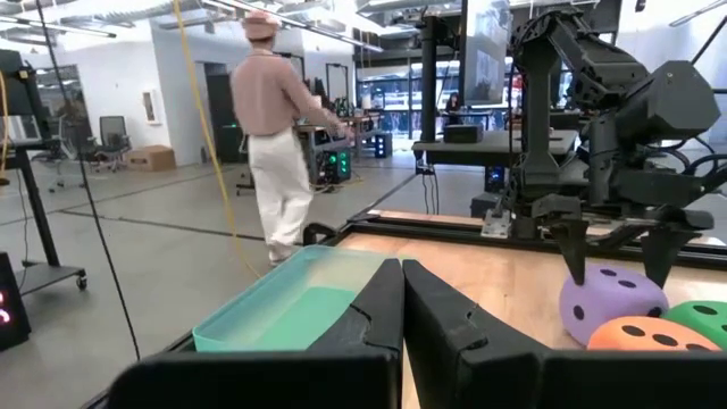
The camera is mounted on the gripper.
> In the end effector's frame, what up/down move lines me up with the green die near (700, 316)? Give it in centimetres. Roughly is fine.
down 15cm
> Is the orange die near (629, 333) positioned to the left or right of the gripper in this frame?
right
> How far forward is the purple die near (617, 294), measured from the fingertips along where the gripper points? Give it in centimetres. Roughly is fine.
23cm
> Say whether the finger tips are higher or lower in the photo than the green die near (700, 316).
higher
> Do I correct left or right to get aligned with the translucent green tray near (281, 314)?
left
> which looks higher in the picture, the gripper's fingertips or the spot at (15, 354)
the gripper's fingertips
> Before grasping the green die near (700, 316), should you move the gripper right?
yep
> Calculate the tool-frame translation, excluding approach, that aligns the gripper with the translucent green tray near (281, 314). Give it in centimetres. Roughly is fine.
left 13cm, then down 26cm
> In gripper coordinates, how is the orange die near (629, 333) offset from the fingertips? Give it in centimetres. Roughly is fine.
right 22cm, then down 16cm, then forward 17cm
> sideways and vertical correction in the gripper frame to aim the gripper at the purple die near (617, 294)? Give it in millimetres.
right 253mm, then down 161mm
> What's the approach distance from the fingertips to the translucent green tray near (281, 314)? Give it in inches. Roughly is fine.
13in
